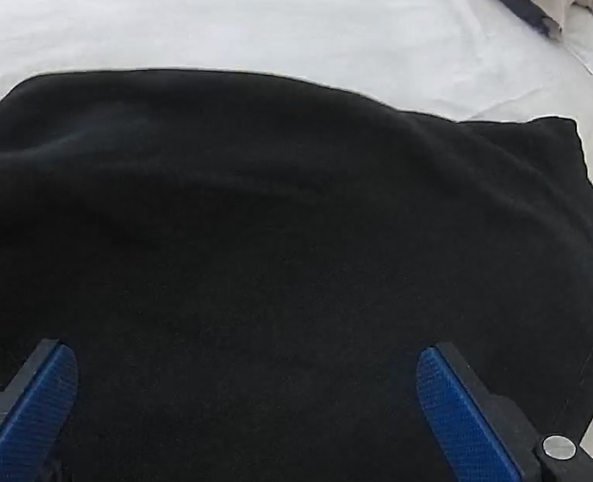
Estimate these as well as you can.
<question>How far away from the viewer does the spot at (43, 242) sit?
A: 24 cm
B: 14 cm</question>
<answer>B</answer>
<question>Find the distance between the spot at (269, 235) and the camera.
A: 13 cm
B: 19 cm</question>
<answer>B</answer>
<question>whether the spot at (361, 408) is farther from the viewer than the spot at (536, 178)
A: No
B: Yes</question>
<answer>A</answer>
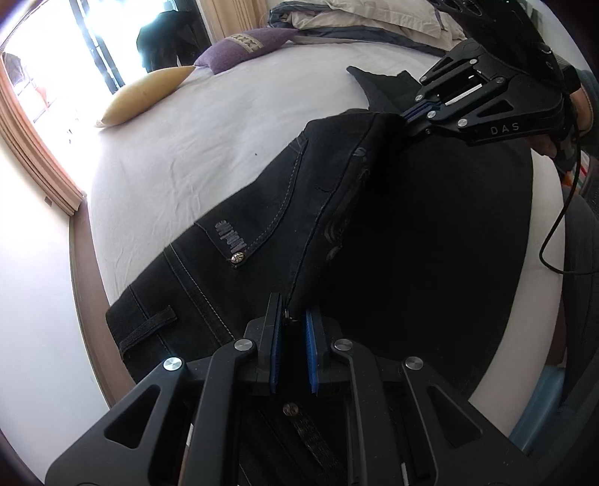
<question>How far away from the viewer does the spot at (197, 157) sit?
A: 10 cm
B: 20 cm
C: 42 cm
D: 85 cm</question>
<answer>C</answer>
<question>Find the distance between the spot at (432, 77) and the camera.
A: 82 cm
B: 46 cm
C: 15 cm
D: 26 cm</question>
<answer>C</answer>
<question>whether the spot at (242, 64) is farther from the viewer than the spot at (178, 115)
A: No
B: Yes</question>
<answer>B</answer>
